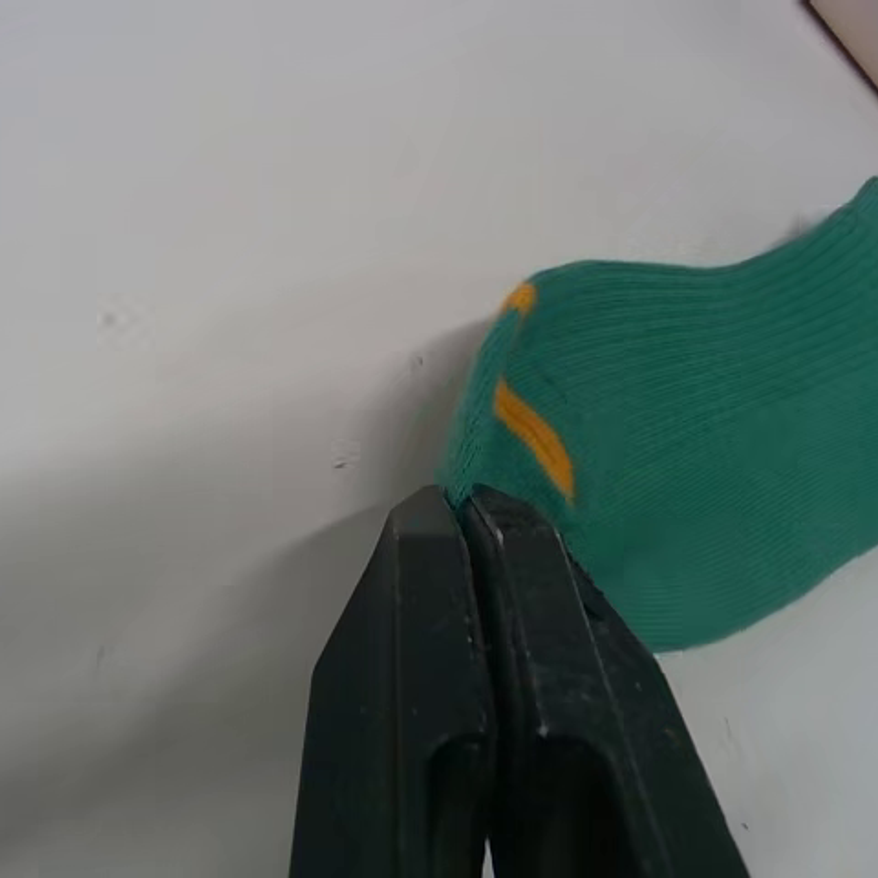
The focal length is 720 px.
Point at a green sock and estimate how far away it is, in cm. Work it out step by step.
Position in the image: (725, 430)
Endpoints: (682, 267), (778, 609)
Size in pixels = sqrt((778 - 682)**2 + (609 - 267)**2) = 355 px
Actual size ~ 7.1 cm
Distance from the camera = focal length * actual size / size in pixels = 720 * 7.1 / 355 = 14.4 cm
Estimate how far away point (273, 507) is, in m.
0.120
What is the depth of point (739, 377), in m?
0.150
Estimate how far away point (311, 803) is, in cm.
5.5
